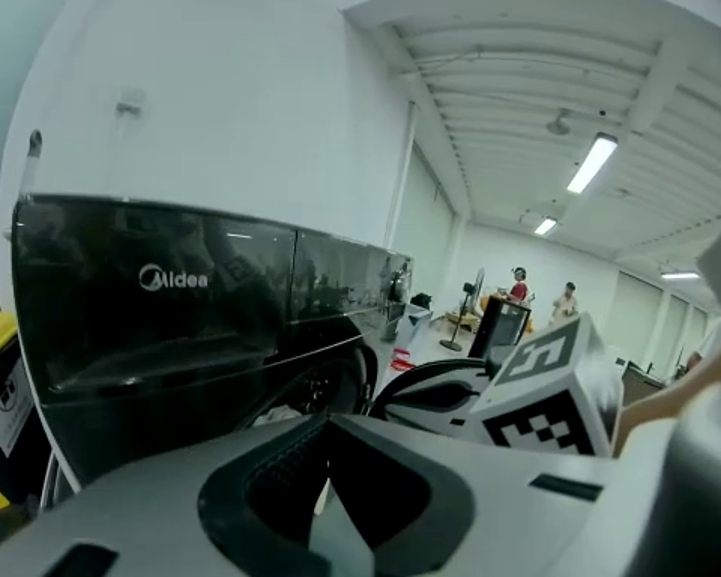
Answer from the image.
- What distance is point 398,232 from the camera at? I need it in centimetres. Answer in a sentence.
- The distance between the lens and point 398,232 is 278.1 centimetres.
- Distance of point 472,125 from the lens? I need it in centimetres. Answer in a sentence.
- The z-distance from the camera to point 472,125 is 235.7 centimetres.
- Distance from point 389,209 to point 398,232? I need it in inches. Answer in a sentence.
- The distance from point 398,232 to point 389,209 is 27.9 inches.
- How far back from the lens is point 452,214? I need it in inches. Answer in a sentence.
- Point 452,214 lies at roughly 210.1 inches from the camera.
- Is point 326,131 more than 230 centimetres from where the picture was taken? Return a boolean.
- False
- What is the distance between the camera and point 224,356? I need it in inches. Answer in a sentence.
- Point 224,356 appears at a camera distance of 6.4 inches.
